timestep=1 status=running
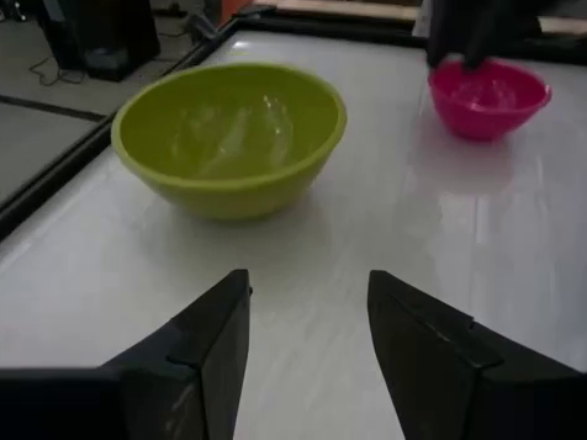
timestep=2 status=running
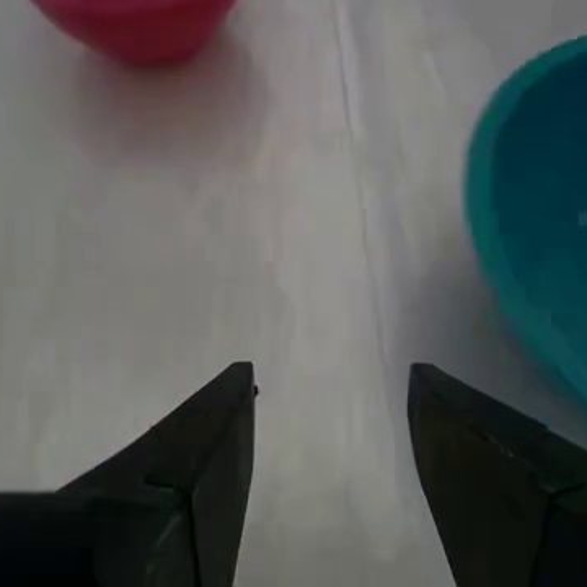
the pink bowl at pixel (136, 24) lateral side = left
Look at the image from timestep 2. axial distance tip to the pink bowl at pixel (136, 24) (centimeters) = 15.8
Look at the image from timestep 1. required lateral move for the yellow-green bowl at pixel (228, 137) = left
